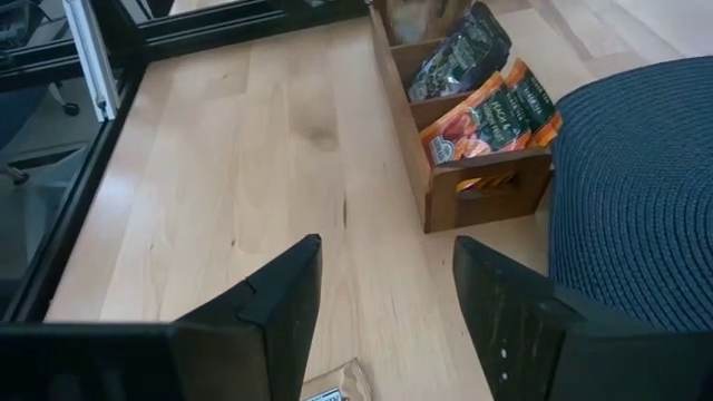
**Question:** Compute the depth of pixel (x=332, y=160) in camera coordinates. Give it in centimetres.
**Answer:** Maybe 31.4 cm.

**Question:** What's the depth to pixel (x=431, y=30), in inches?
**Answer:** About 12.8 in.

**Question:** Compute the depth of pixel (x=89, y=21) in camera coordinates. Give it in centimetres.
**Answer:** 38.8 cm or so.

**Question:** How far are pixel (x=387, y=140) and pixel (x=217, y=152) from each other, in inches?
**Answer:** Estimated: 6.3 in.

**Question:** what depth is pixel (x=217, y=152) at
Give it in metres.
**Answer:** It's 0.342 m away.

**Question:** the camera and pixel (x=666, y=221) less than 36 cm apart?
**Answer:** yes

